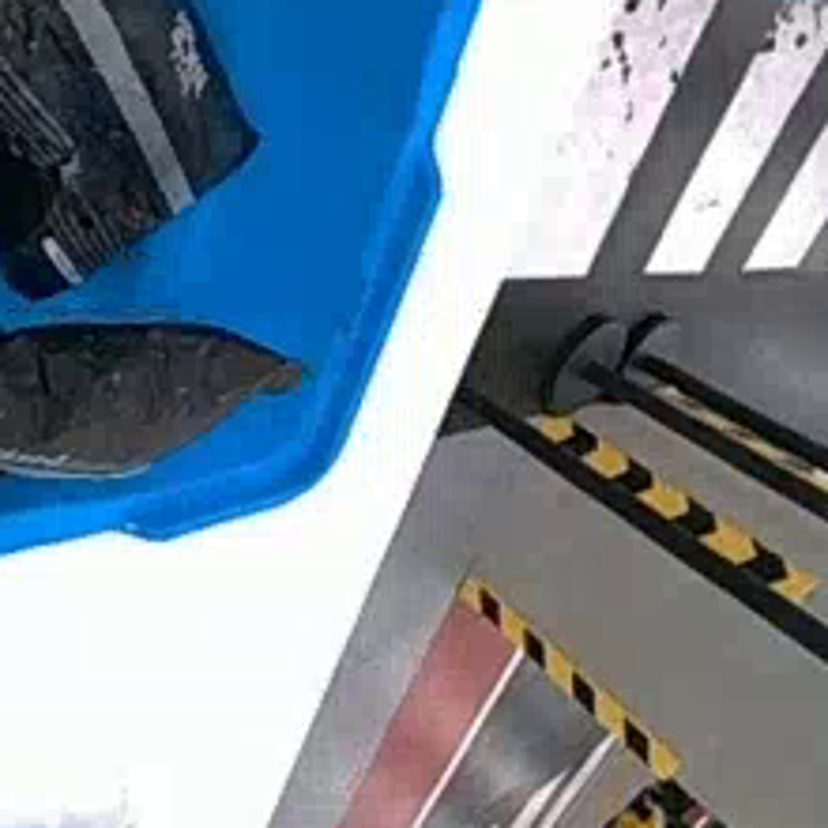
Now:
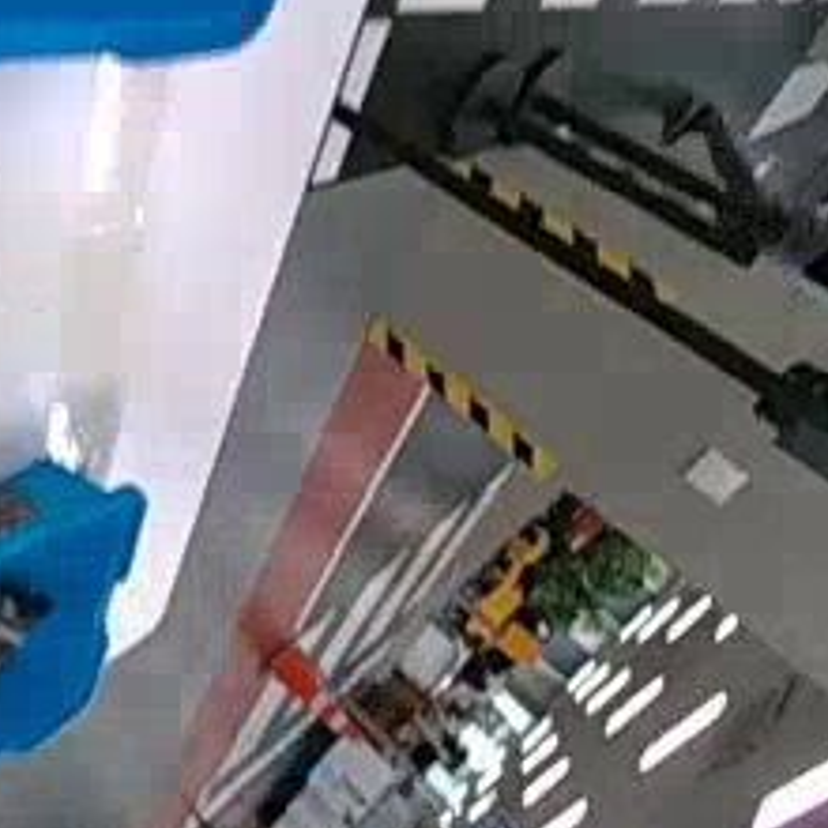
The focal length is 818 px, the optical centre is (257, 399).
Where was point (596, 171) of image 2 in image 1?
[705, 436]
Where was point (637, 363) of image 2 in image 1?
[770, 656]
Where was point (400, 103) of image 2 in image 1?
[499, 367]
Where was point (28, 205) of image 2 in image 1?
[34, 624]
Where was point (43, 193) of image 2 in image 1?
[54, 610]
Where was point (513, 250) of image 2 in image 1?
[620, 515]
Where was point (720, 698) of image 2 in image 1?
out of view
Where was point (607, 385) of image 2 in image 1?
[735, 678]
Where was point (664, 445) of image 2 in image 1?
[809, 759]
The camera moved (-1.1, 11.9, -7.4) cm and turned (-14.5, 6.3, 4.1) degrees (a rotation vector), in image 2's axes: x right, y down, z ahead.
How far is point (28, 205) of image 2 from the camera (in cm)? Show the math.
Same point in image 1: (34, 624)
Lens distortion: small
Without the rotation = (34, 624) rotated by (14.5, -6.3, -4.1) degrees = (-46, 434)
Shift in y = 434 - 205 = 229 px
Pixels from centre = 434 - 399 = 35 px
Depth = (focal length * move down - pixels from centre * move ahead) / shift = (818 * 11.9 - 35 * (-7.4)) / 229 = (9734.2 - (-259)) / 229 = 9993.2 / 229 = 43.6 cm
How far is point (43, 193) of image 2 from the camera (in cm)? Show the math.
Same point in image 1: (54, 610)
Lens distortion: small
Without the rotation = (54, 610) rotated by (14.5, -6.3, -4.1) degrees = (-28, 419)
Shift in y = 419 - 193 = 226 px
Pixels from centre = 419 - 399 = 20 px
Depth = (focal length * move down - pixels from centre * move ahead) / shift = (818 * 11.9 - 20 * (-7.4)) / 226 = (9734.2 - (-148)) / 226 = 9882.2 / 226 = 43.7 cm
